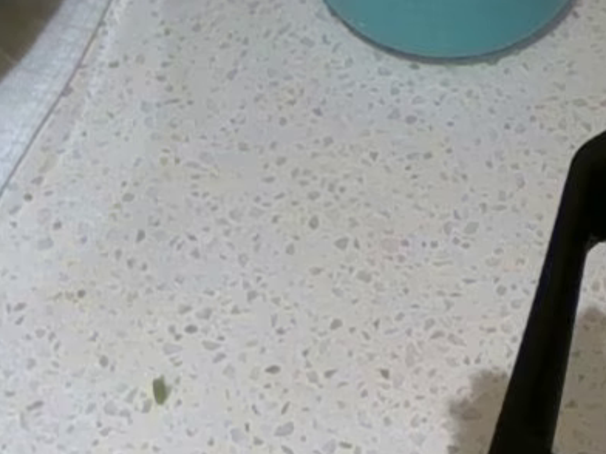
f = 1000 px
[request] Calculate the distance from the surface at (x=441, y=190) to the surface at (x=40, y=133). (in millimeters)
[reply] 133 mm
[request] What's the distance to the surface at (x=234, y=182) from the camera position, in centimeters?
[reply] 33.6 cm
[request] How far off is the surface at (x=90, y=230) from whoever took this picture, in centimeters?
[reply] 33.5 cm
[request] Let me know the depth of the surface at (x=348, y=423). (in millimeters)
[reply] 288 mm
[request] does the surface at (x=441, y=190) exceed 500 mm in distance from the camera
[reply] No
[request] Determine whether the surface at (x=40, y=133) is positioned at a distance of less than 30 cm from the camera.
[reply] No
